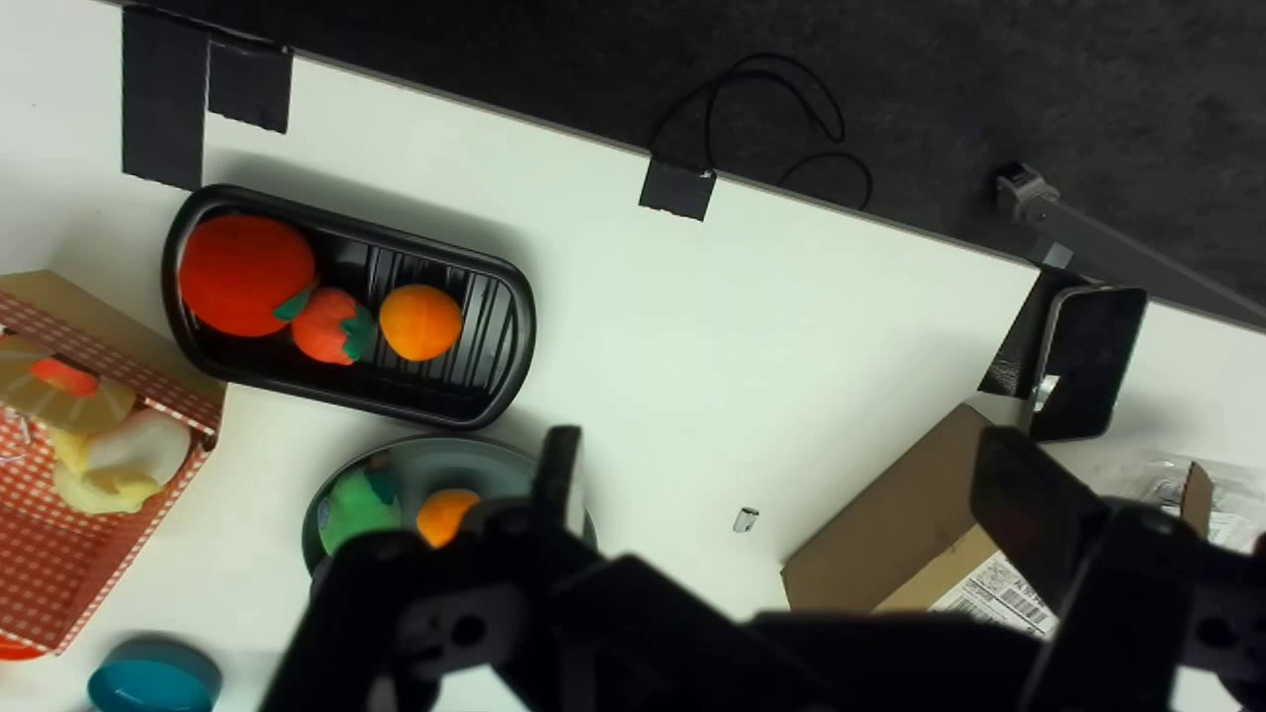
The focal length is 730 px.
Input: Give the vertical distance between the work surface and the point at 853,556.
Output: Relative to the work surface, the height of the point at 853,556 is 6.1 centimetres.
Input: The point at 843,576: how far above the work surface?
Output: Relative to the work surface, the height of the point at 843,576 is 7.3 centimetres.
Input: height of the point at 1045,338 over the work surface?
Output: Measured up from the work surface, the point at 1045,338 is at 2.0 centimetres.
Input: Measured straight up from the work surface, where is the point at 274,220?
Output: Measured up from the work surface, the point at 274,220 is at 2.8 centimetres.
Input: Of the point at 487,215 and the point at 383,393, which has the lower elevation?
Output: The one that's lower is the point at 487,215.
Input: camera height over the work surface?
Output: The lens's height over the work surface is 51.3 centimetres.
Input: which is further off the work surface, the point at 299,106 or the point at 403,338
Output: The one that's higher is the point at 403,338.
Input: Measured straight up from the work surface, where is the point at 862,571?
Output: Relative to the work surface, the height of the point at 862,571 is 8.3 centimetres.
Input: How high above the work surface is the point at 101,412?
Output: The point at 101,412 is 12.0 centimetres above the work surface.
